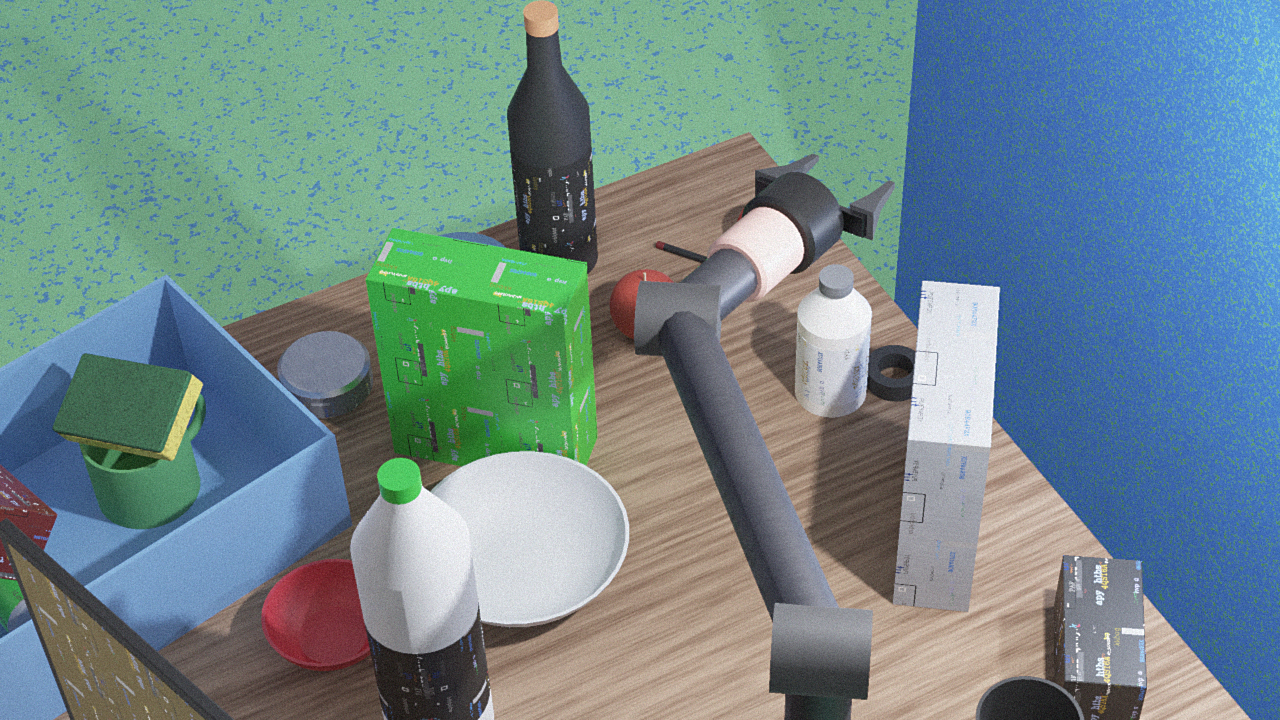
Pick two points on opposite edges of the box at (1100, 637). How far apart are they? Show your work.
Physical size ~ 7.0 cm
Edges: (1054, 637), (1144, 637)
Apparent size = 1144 - 1054 = 90 px
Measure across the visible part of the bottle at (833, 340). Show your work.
Physical size ~ 6.3 cm
Edges: (797, 338), (869, 342)
Apparent size = sqrt((869 - 797)**2 + (342 - 338)**2) = 72 px
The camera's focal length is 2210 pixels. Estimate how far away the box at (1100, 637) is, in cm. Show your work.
Distance = focal length * physical size / apparent size = 2210 * 7.0 / 90 = 171.9 cm
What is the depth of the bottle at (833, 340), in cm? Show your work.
Distance = focal length * physical size / apparent size = 2210 * 6.3 / 72 = 193.4 cm
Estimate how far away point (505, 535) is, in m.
1.918
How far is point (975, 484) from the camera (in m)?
1.732
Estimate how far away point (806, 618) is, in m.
1.287
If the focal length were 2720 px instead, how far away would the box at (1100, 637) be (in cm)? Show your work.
Distance = focal length * physical size / apparent size = 2720 * 7.0 / 90 = 211.6 cm
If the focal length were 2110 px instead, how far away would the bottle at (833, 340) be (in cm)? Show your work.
Distance = focal length * physical size / apparent size = 2110 * 6.3 / 72 = 184.6 cm
